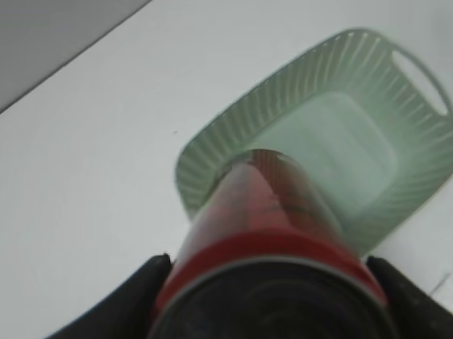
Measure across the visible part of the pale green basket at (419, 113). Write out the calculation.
Real size ≈ 18.0 cm
Edge pixels: (260, 83), (385, 237)
Apparent size = √((385 − 260)² + (237 − 83)²) = 198 px
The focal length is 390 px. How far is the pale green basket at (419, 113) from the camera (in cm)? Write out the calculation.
Distance from the camera = focal length × real size / apparent size = 390 × 18.0 / 198 = 35.5 cm
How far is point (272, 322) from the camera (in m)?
0.082
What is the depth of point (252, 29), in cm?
41.8
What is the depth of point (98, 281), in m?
0.373
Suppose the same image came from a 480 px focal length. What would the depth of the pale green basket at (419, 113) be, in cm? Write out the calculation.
Distance from the camera = focal length × real size / apparent size = 480 × 18.0 / 198 = 43.6 cm
